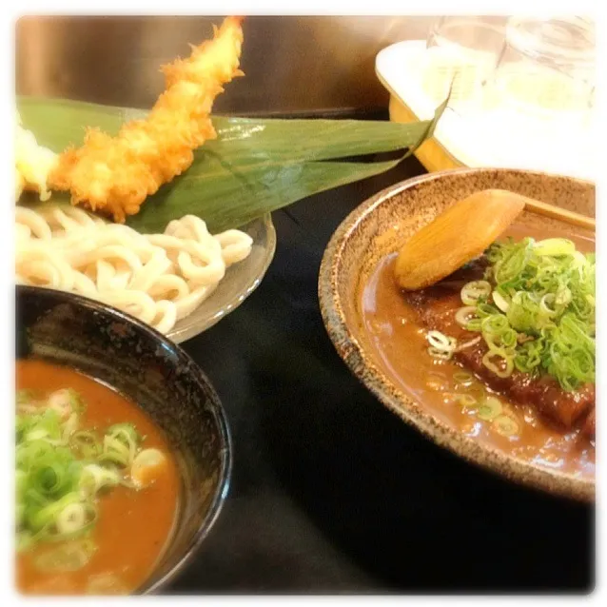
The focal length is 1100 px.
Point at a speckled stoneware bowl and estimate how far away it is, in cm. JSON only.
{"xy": [384, 240], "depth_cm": 64.8}
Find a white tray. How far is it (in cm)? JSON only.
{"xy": [483, 126], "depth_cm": 78.1}
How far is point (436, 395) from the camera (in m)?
0.560
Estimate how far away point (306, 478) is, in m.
0.543
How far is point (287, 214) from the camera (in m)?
0.726
